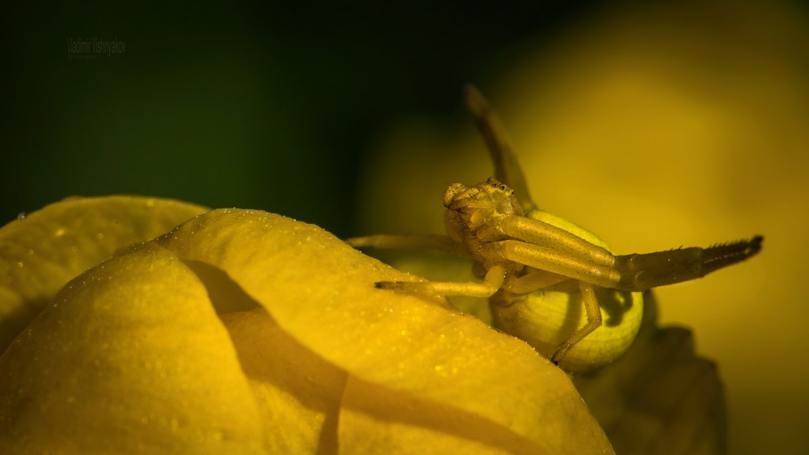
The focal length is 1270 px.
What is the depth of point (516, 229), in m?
0.050
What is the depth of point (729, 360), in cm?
5.3
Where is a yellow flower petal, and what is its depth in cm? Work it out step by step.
Pixel: (392, 329)
Edges: (187, 222), (608, 449)
Apparent size = √((608 - 187)² + (449 - 222)²) = 478 px
Physical size ≈ 1.5 cm
Distance from the camera = focal length × physical size / apparent size = 1270 × 1.5 / 478 = 4.0 cm
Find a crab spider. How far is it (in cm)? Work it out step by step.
Pixel: (543, 255)
Edges: (349, 238), (757, 252)
Apparent size = √((757 - 349)² + (252 - 238)²) = 408 px
Physical size ≈ 1.6 cm
Distance from the camera = focal length × physical size / apparent size = 1270 × 1.6 / 408 = 5.0 cm
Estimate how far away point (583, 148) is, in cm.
5.7
